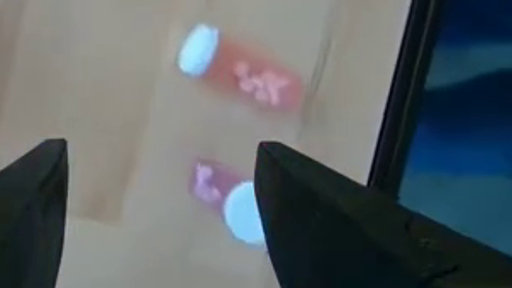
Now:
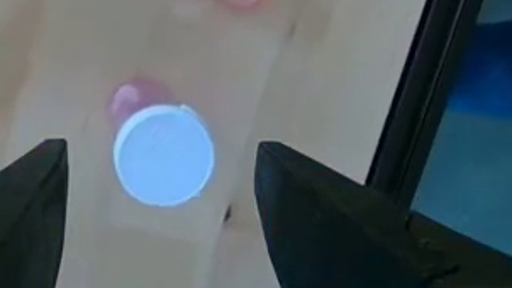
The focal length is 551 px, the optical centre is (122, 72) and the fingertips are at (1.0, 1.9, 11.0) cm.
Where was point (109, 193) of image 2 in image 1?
[189, 242]
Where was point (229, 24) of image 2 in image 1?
[266, 121]
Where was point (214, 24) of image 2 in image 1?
[257, 121]
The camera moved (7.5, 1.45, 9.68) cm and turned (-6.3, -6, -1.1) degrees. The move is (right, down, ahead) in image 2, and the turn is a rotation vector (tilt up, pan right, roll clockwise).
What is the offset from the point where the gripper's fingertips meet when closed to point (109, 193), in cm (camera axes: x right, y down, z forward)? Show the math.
Match in image 1: (189, 242)
Lens distortion: small
Corrected for the turn = (189, 242) rotated by (6.3, 6, 1.1) degrees = (243, 182)
Shift in x = 243 - 109 = 134 px
Pixels from centre = 243 - 122 = 121 px
Depth = (focal length * move right - pixels from centre * move ahead) / shift = (551 * 7.5 - 121 * 9.68) / 134 = (4132.5 - 1171.28) / 134 = 2961.22 / 134 = 22.1 cm
Right of the camera = (x - centre x) * depth / focal length = (109 - 122) * 22.1 / 551 = -0.5 cm
Down from the camera = (y - centre y) * depth / focal length = (193 - 72) * 22.1 / 551 = 4.9 cm
Offset = (right, down, depth) - fingertips = (-0.5, 4.9, 22.1) - (1.0, 1.9, 11.0) = (-1.5, 3.0, 11.1) cm
Between the fingers? no
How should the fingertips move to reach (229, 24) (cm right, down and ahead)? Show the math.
Match in image 1: (266, 121)
Lens distortion: small
Corrected for the turn = (266, 121) rotated by (6.3, 6, 1.1) degrees = (329, 64)
Shift in x = 329 - 229 = 100 px
Pixels from centre = 329 - 122 = 207 px
Depth = (focal length * move right - pixels from centre * move ahead) / shift = (551 * 7.5 - 207 * 9.68) / 100 = (4132.5 - 2003.76) / 100 = 2128.74 / 100 = 21.3 cm
Right of the camera = (x - centre x) * depth / focal length = (229 - 122) * 21.3 / 551 = 4.1 cm
Down from the camera = (y - centre y) * depth / focal length = (24 - 72) * 21.3 / 551 = -1.9 cm
Offset = (right, down, depth) - fingertips = (4.1, -1.9, 21.3) - (1.0, 1.9, 11.0) = (3.1, -3.8, 10.3) cm
Between the fingers? no
